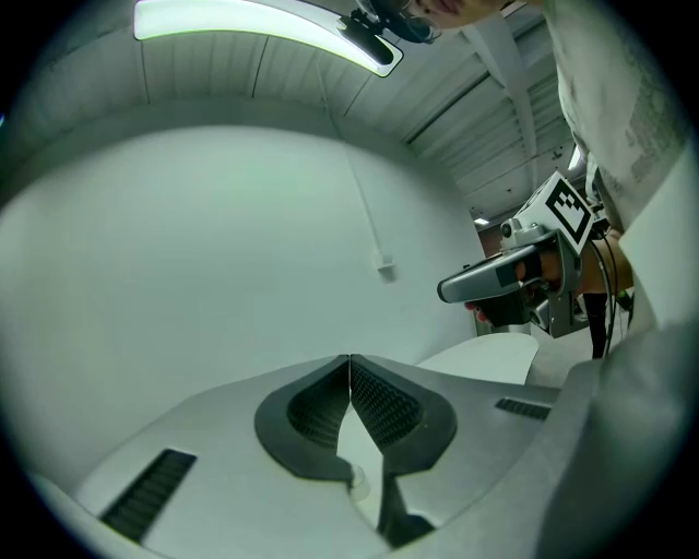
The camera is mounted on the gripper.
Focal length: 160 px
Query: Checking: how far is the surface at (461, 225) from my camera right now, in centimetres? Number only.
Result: 152.4
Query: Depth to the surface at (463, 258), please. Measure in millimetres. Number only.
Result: 1370
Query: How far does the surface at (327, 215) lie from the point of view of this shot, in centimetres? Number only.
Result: 71.0
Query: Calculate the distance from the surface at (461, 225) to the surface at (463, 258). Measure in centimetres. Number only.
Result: 42.5
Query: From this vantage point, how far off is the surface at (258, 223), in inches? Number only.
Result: 22.0
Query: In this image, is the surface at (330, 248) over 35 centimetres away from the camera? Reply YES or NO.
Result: YES
